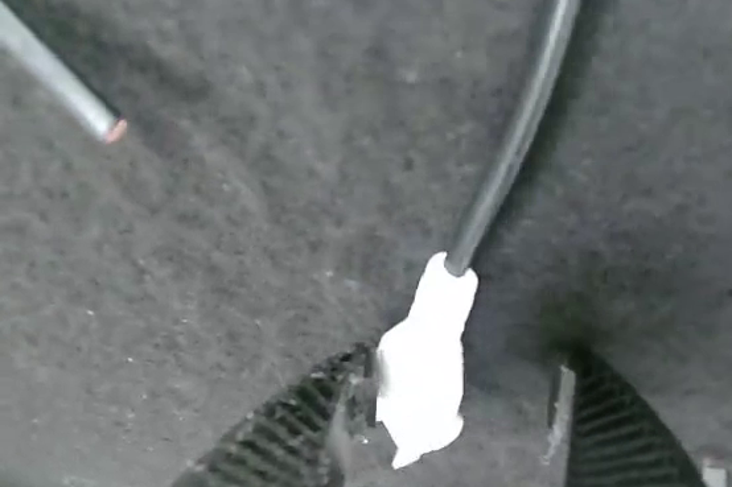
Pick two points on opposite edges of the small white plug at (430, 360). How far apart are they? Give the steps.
True size ≈ 1.9 cm
Edges: (376, 355), (463, 364)
Size in the image = √((463 - 376)² + (364 - 355)²) = 87 px
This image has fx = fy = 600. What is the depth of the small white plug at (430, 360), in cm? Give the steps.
Depth = focal length · true size / size in the image = 600 · 1.9 / 87 = 13.1 cm
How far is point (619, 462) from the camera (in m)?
0.093
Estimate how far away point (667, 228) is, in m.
0.093
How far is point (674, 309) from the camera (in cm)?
10.4
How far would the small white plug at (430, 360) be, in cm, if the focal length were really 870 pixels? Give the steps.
Depth = focal length · true size / size in the image = 870 · 1.9 / 87 = 19.0 cm
